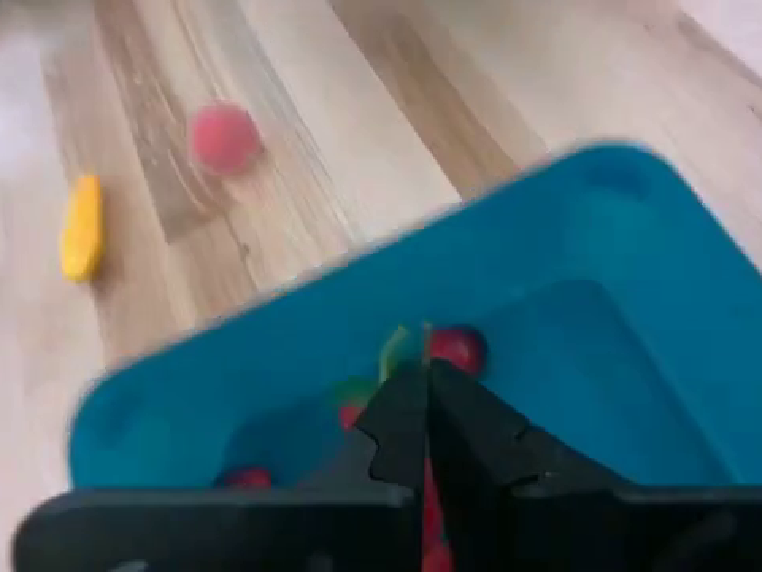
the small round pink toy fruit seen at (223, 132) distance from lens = 243 mm
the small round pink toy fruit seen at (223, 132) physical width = 32 mm
